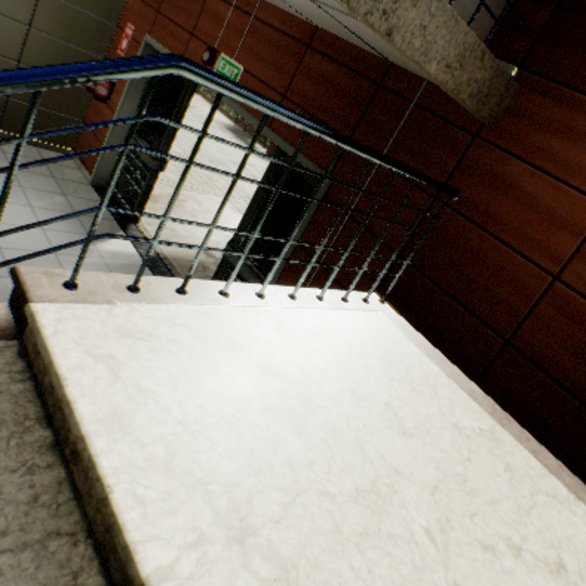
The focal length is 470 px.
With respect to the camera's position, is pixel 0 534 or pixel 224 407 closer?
pixel 0 534

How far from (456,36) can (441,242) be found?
1.38 meters

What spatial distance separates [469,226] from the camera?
3111 millimetres

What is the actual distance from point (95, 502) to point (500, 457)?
1.91m

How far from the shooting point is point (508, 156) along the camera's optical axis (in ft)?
9.63

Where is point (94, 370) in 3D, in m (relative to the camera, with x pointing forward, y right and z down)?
(1.66, -0.64, 0.25)

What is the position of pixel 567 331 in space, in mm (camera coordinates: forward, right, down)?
(2665, 1626, 225)

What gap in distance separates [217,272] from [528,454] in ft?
12.3

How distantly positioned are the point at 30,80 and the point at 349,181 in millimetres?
2750

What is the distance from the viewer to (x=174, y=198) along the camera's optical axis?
1960 mm

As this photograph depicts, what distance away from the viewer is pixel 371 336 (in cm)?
292

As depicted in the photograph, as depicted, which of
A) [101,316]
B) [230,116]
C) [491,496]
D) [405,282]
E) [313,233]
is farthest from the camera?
[230,116]

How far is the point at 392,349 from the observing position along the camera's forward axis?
2.90 metres

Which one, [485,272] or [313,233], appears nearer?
[485,272]

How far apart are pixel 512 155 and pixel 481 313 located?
106 cm

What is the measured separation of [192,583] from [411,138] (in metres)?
3.13

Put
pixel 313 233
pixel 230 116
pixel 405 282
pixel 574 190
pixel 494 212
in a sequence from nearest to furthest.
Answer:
pixel 574 190
pixel 494 212
pixel 405 282
pixel 313 233
pixel 230 116

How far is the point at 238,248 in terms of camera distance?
5.21 m

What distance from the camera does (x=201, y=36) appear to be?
5.49 meters

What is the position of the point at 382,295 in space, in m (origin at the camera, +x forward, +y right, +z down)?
(3.59, 0.69, 0.01)

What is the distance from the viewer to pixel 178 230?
7282mm

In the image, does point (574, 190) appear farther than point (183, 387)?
Yes

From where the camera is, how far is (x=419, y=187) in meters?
3.40
